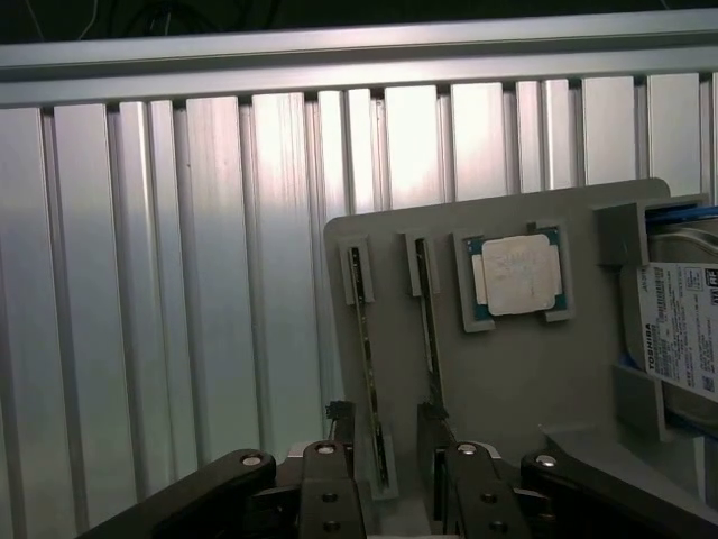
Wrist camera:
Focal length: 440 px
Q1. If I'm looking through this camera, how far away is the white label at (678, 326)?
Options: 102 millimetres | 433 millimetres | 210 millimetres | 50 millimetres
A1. 210 millimetres

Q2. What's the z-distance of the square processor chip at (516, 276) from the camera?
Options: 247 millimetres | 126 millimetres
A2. 247 millimetres

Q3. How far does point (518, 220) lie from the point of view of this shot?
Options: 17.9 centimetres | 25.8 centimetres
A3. 25.8 centimetres

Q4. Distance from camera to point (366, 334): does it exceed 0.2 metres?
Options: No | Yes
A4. Yes

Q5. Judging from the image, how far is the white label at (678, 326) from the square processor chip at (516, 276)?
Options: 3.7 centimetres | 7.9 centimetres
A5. 7.9 centimetres

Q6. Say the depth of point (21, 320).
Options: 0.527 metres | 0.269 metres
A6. 0.269 metres

